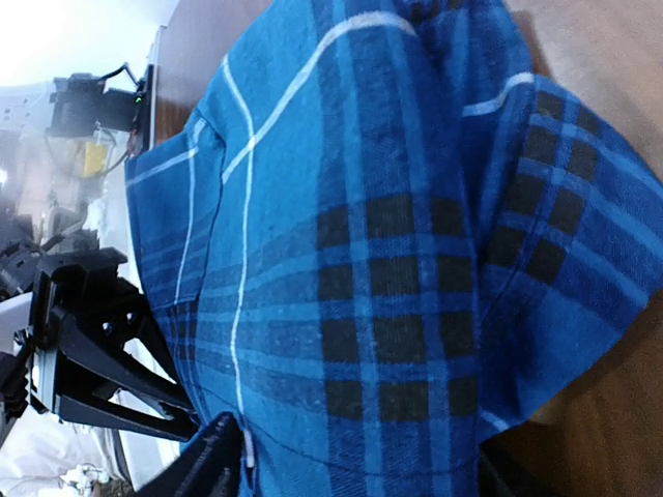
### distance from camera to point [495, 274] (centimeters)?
7.5 centimeters

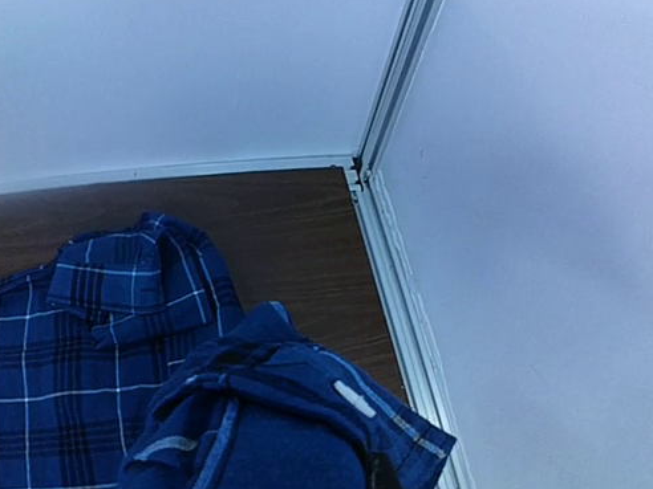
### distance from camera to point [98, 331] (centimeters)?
45.0 centimeters

